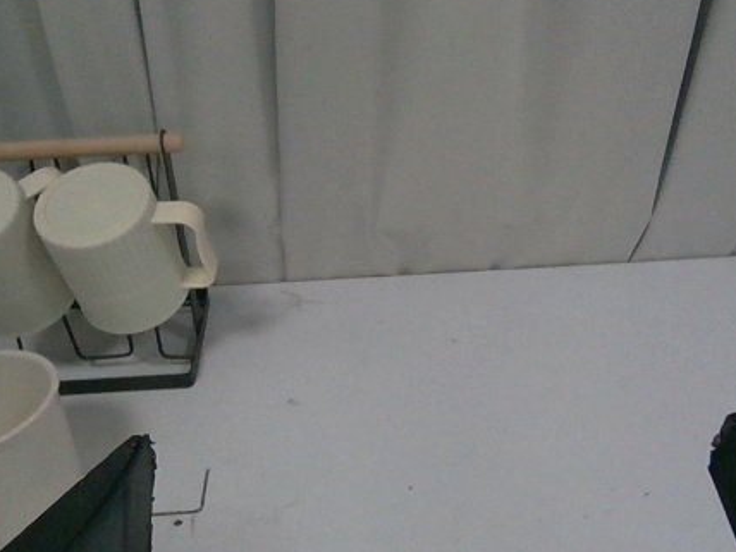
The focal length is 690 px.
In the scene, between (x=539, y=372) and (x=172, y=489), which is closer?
(x=172, y=489)

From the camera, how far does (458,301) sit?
0.629 meters

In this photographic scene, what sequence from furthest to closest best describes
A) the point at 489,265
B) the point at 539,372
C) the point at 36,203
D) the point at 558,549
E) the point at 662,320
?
the point at 489,265, the point at 662,320, the point at 539,372, the point at 36,203, the point at 558,549

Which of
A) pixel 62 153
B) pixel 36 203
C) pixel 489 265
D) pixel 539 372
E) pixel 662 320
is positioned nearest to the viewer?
pixel 36 203

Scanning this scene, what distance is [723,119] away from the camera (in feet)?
1.889

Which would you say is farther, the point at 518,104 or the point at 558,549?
the point at 518,104

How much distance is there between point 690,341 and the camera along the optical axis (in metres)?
0.574

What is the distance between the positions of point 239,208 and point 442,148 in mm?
182

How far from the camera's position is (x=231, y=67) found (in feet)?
1.703

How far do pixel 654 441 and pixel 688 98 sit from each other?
0.283 meters

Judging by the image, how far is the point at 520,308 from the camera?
619mm

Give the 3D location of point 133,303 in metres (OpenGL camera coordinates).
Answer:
(-0.161, -0.019, -0.465)

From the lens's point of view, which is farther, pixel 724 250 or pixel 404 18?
pixel 724 250

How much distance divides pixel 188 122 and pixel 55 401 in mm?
252

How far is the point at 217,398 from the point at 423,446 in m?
0.161

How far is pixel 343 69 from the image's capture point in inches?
20.57

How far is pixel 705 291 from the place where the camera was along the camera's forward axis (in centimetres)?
64.1

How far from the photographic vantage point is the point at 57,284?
0.472 metres

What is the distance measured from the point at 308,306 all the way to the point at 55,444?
0.907 ft

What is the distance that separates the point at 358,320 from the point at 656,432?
254 mm

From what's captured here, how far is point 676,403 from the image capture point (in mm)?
508

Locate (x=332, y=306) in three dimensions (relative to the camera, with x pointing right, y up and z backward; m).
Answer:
(-0.032, -0.028, -0.622)

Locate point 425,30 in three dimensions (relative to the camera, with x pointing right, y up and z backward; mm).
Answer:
(43, 185, -519)
